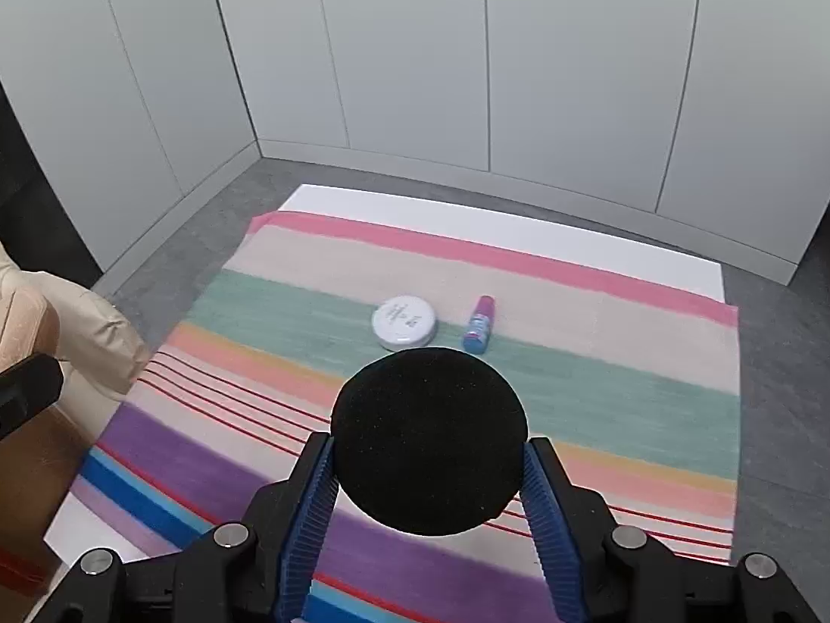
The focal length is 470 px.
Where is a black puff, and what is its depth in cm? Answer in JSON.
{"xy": [428, 429], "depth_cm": 11.6}
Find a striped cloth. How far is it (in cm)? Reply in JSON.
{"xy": [621, 370], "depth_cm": 37.8}
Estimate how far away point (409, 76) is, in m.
1.118
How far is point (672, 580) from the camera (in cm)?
6.0
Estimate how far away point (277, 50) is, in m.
1.213
